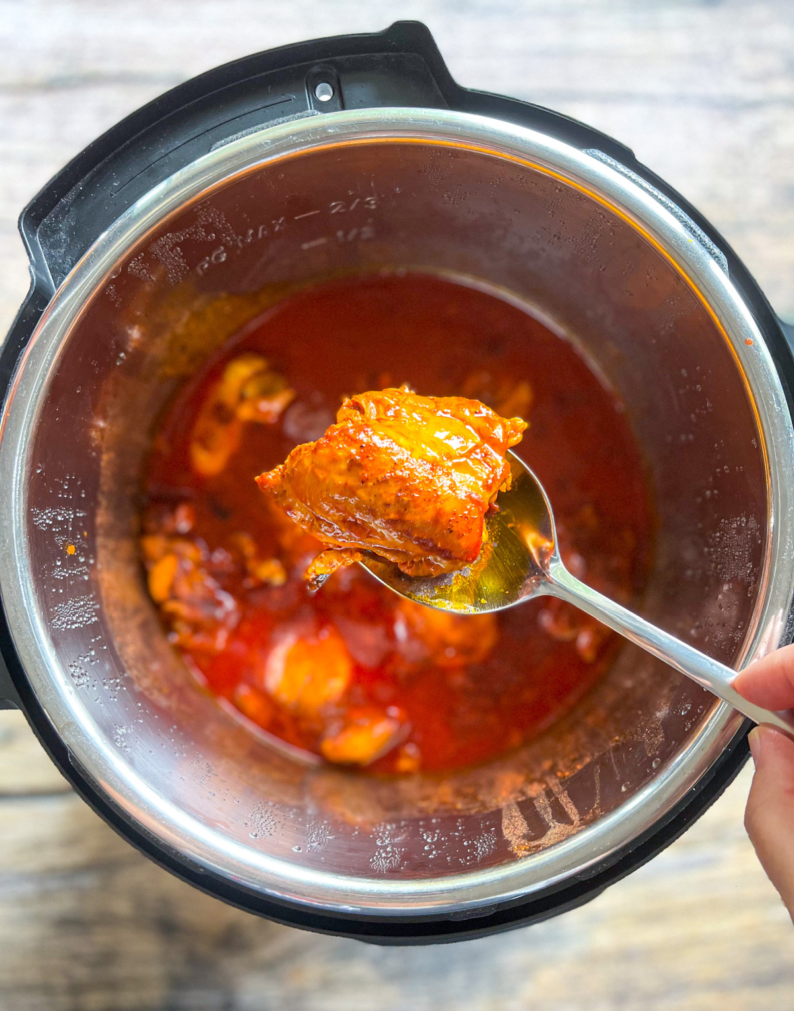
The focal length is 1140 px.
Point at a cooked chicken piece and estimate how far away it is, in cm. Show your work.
Location: (399, 479)
Opposite edges: (279, 504), (520, 439)
Span in the image = sqrt((520 - 279)^2 + (504 - 439)^2) = 250 px
Actual span ≈ 7.2 cm
Depth = focal length * actual span / span in the image = 1140 * 7.2 / 250 = 32.8 cm
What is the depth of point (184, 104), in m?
0.339
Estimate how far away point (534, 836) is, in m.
0.346
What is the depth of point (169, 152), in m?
0.341
